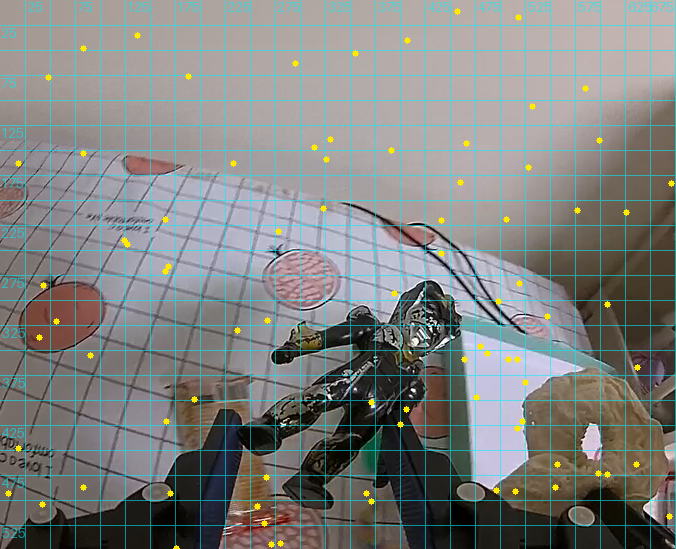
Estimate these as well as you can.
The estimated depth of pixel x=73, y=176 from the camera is 13.0 in.
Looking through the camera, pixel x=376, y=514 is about 8.4 in away.
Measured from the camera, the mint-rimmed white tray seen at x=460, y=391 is 10.8 in away.
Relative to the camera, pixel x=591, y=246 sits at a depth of 19.1 in.
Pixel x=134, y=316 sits 9.9 in from the camera.
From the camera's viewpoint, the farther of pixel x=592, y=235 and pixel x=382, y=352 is pixel x=592, y=235.
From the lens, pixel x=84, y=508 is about 6.1 in away.
